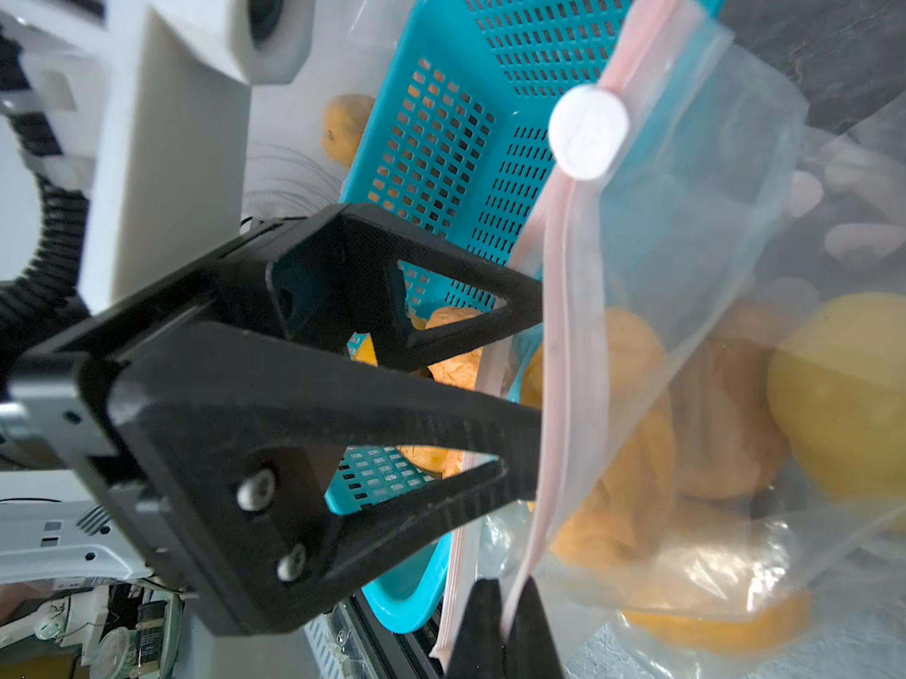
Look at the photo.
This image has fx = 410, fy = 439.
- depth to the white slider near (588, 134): 8 centimeters
